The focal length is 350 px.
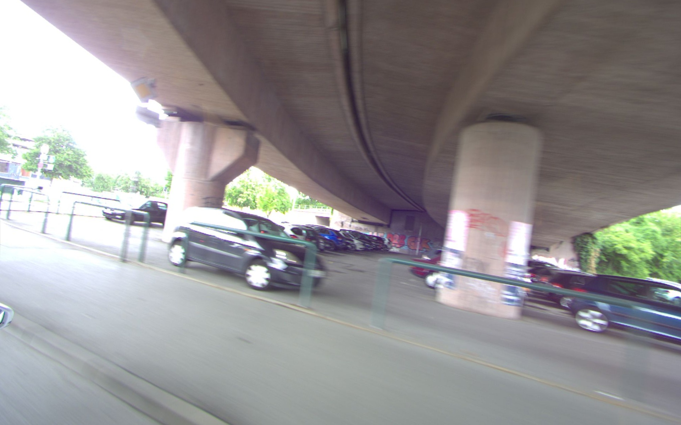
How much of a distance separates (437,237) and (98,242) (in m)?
39.8

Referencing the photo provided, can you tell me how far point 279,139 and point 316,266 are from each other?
10954mm

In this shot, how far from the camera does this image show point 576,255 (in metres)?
39.2

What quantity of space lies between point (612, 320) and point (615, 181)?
6304 millimetres

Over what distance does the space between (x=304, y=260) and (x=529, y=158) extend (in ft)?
20.0

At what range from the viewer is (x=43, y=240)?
839 cm

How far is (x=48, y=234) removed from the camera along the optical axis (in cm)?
954

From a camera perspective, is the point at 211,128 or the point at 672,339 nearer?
the point at 672,339

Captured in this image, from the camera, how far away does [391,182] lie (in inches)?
1226

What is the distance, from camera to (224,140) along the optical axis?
43.1 feet

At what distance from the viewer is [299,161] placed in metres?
20.1

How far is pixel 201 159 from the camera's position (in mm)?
13027

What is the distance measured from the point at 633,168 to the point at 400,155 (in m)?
12.7

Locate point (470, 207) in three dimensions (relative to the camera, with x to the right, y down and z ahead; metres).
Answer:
(3.28, -0.37, 8.90)

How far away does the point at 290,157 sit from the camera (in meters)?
18.5

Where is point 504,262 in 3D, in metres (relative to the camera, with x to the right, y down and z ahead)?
(3.96, 0.96, 8.51)

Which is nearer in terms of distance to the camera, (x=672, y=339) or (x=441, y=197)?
(x=672, y=339)

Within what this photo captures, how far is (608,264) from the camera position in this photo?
137 feet

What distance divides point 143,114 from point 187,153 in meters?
6.13

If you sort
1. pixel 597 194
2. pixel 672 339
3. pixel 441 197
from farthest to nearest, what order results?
pixel 441 197 > pixel 597 194 > pixel 672 339

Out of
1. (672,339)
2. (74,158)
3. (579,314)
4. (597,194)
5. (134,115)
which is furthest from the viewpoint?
(74,158)

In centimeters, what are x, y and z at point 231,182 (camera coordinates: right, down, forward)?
(-457, -157, 1447)

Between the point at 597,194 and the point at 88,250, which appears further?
the point at 597,194
